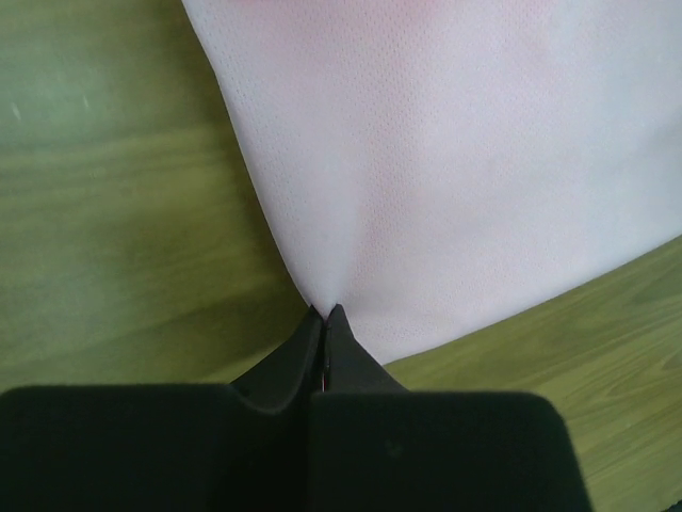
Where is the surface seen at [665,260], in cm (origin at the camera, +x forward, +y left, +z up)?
(21.8, -17.0, 0.0)

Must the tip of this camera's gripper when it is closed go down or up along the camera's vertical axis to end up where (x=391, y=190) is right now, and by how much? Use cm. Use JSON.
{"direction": "up", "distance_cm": 4.2}

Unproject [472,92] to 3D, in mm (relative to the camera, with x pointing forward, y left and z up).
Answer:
(133, -41, 54)

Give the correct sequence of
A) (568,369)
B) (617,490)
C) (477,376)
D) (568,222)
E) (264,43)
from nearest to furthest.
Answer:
(264,43) < (568,222) < (477,376) < (568,369) < (617,490)

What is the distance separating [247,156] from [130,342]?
0.071 meters

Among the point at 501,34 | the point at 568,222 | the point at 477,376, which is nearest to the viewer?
the point at 501,34

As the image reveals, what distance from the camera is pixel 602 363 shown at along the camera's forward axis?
235 millimetres

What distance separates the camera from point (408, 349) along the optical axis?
6.47 inches

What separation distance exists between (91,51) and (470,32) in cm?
10.5

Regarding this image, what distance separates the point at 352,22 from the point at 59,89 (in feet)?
0.253

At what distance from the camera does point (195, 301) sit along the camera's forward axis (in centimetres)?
13.6

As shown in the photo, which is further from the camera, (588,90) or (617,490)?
(617,490)

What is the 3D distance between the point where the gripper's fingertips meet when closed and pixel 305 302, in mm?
9

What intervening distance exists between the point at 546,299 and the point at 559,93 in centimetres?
8.4

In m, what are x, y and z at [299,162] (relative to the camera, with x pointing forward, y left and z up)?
(0.123, 0.013, 0.029)

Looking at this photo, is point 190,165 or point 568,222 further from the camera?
point 568,222

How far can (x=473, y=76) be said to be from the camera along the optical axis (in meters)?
0.132

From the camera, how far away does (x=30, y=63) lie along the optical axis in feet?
0.323

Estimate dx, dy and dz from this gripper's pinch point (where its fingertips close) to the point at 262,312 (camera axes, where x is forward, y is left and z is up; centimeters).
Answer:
(-0.3, 2.2, 0.1)

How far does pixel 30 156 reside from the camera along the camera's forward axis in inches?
4.15

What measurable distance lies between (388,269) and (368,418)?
11.4 cm

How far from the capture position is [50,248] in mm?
115

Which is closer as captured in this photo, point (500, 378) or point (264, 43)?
point (264, 43)

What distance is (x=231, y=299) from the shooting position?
0.140m

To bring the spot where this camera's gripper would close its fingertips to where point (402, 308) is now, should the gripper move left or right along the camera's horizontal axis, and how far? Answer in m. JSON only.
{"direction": "right", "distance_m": 0.028}

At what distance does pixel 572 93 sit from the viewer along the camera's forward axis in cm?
14.5

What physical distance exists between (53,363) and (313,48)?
4.80 inches
